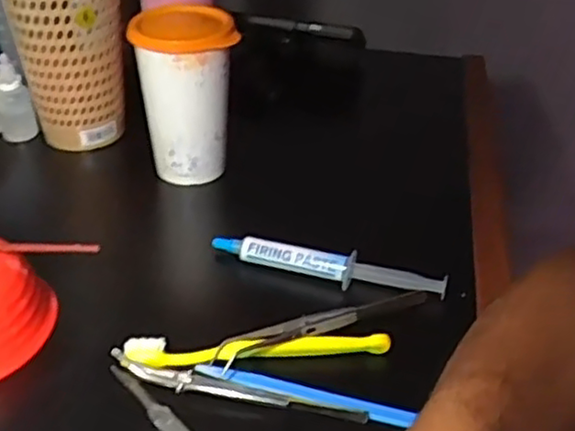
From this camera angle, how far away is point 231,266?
1.581 ft

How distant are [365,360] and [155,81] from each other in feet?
0.84

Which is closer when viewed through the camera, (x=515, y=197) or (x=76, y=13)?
(x=76, y=13)

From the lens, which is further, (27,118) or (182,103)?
(27,118)

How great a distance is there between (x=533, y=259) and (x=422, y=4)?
0.60m

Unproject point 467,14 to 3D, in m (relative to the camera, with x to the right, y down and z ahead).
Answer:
(0.271, -0.303, 1.038)

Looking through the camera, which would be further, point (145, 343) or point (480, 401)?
point (145, 343)

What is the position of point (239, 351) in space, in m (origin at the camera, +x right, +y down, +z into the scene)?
(-0.028, 0.078, 0.394)

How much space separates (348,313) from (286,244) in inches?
2.75

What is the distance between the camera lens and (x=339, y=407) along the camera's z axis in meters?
0.37

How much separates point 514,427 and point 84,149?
17.35 inches

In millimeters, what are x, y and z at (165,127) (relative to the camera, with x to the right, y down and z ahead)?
(-94, -68, 527)

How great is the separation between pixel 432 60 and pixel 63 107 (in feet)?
1.36

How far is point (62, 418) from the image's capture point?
14.44 inches

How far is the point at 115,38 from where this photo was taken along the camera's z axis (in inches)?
21.88

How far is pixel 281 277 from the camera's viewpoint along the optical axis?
470 millimetres

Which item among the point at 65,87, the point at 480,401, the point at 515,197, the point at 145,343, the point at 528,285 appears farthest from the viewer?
the point at 515,197

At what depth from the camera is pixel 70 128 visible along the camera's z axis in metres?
0.58

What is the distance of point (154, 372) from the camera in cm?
38.5

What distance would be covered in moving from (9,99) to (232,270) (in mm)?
268

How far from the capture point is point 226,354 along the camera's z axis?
397 mm

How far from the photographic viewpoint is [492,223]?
1.26m

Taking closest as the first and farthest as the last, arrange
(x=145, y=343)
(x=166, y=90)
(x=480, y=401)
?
(x=480, y=401) → (x=145, y=343) → (x=166, y=90)
